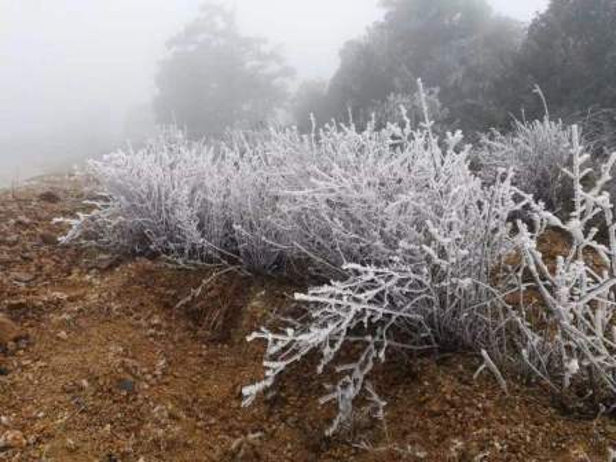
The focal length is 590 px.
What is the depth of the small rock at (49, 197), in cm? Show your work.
Edge pixels: (39, 195), (60, 199)
True size ≈ 13.4 cm
Size in pixels = √((60 − 39)² + (199 − 195)²) = 21 px
Distance from the camera = focal length × true size / size in pixels = 590 × 13.4 / 21 = 376.5 cm
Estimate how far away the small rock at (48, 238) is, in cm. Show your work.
Edge pixels: (38, 236), (57, 239)
True size ≈ 9.5 cm
Size in pixels = √((57 − 38)² + (239 − 236)²) = 19 px
Distance from the camera = focal length × true size / size in pixels = 590 × 9.5 / 19 = 295.0 cm
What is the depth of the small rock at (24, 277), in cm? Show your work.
Edge pixels: (9, 275), (34, 279)
True size ≈ 11.1 cm
Size in pixels = √((34 − 9)² + (279 − 275)²) = 25 px
Distance from the camera = focal length × true size / size in pixels = 590 × 11.1 / 25 = 262.0 cm
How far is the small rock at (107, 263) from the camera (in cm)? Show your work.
Edge pixels: (95, 262), (120, 262)
True size ≈ 11.8 cm
Size in pixels = 120 − 95 = 25 px
Distance from the camera = focal length × true size / size in pixels = 590 × 11.8 / 25 = 278.5 cm
